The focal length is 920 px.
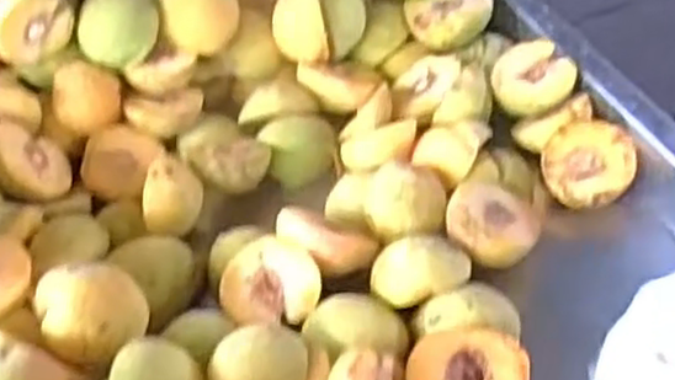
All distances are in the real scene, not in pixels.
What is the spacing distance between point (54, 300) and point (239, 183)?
17.5cm

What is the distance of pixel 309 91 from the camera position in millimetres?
708

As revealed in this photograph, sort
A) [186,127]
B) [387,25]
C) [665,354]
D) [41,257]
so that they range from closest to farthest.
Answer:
[665,354]
[41,257]
[186,127]
[387,25]

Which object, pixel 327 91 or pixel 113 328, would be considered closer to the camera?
pixel 113 328

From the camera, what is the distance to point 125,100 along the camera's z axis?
0.70 meters

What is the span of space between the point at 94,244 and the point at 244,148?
5.36 inches

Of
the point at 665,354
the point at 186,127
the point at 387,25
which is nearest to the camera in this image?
the point at 665,354

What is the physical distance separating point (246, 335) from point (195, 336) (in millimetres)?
68

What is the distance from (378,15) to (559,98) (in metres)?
0.18

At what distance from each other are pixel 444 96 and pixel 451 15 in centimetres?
9.1

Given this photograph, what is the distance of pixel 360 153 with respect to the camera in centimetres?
67.3

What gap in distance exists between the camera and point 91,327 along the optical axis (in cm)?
51.3

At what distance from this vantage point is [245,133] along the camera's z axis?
0.69 m

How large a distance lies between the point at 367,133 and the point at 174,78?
150mm

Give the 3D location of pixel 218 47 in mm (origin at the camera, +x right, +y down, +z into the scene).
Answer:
(-91, -108, 706)

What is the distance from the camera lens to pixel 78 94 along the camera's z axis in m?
0.68

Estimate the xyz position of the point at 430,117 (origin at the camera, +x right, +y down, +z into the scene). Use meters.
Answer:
(0.067, -0.052, 0.672)

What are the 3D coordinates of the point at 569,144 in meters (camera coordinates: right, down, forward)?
(0.156, -0.030, 0.626)

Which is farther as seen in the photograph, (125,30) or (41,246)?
(125,30)

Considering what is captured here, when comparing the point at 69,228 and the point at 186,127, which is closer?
the point at 69,228

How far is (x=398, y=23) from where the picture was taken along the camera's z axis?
30.04 inches

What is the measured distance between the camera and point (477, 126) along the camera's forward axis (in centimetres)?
63.9

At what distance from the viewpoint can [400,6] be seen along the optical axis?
76.9 centimetres
